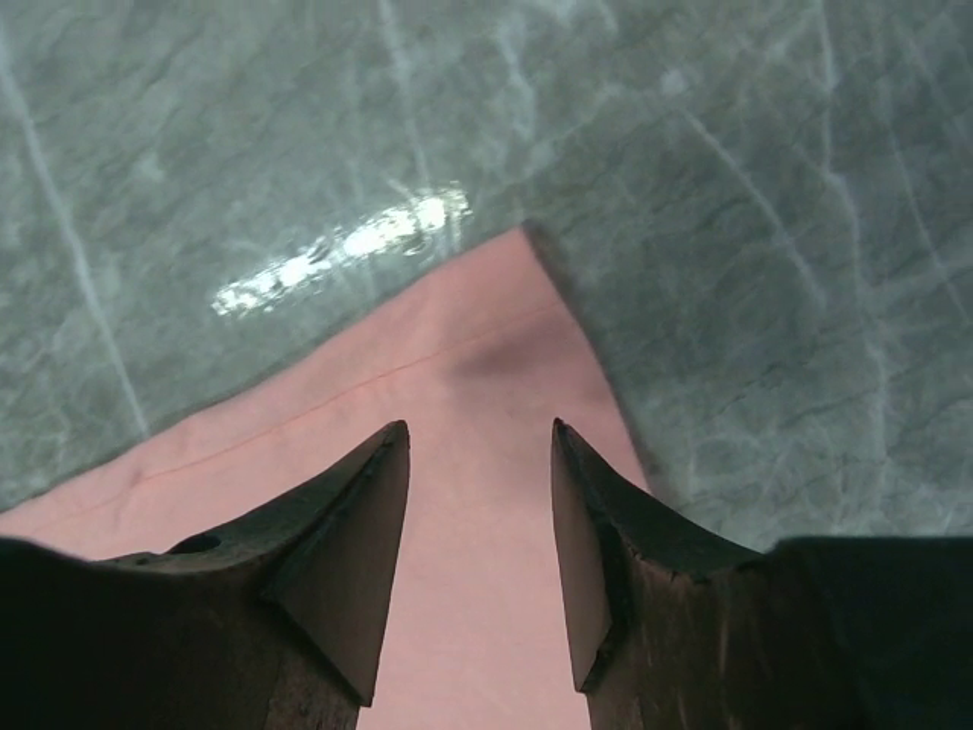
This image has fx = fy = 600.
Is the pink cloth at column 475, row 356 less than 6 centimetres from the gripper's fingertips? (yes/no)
yes
